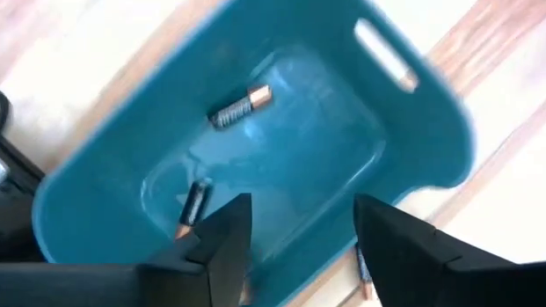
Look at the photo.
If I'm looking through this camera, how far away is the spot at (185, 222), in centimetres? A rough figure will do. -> 23 cm
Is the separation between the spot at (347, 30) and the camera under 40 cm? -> yep
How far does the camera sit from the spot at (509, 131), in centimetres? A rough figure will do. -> 22 cm
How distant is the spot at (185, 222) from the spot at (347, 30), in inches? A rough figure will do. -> 7 in
